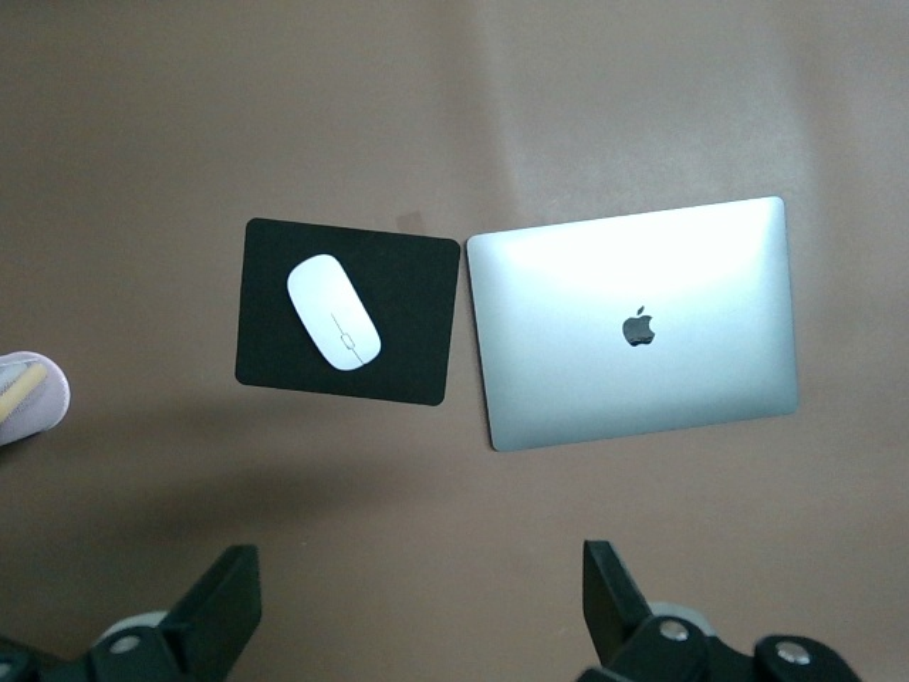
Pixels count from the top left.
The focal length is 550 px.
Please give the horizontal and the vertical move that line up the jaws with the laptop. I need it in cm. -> right: 18.8 cm, up: 5.3 cm
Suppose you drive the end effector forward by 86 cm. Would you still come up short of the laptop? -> no
